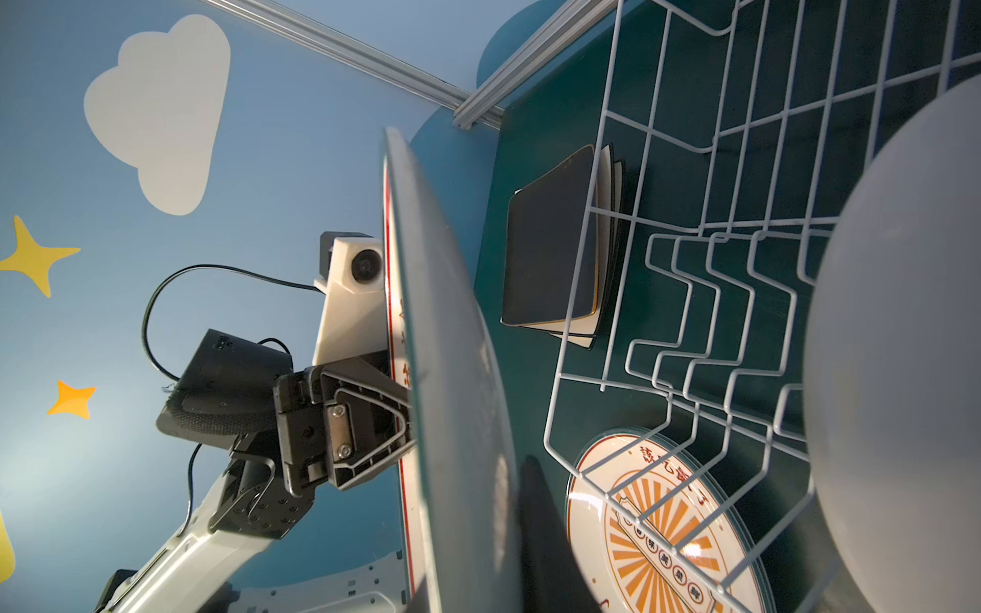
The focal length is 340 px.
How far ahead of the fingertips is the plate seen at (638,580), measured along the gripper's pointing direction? 10.1 cm
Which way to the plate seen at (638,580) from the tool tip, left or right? Right
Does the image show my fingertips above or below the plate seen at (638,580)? Above
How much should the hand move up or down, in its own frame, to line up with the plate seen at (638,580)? Down: 28.1 cm
